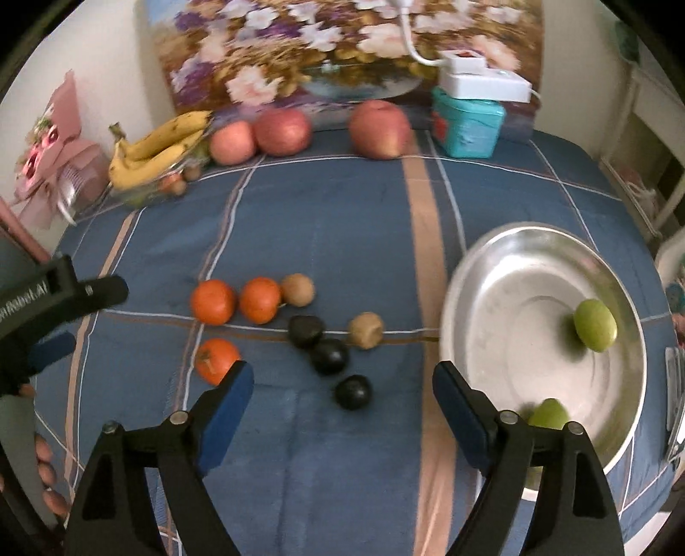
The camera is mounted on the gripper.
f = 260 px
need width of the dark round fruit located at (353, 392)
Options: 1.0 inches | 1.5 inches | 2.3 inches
1.0 inches
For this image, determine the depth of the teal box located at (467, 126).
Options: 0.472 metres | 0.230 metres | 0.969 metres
0.230 metres
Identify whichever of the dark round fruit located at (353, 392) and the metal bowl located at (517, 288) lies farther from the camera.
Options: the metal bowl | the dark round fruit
the metal bowl
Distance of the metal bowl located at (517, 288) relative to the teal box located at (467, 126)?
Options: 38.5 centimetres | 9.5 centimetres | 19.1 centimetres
19.1 centimetres
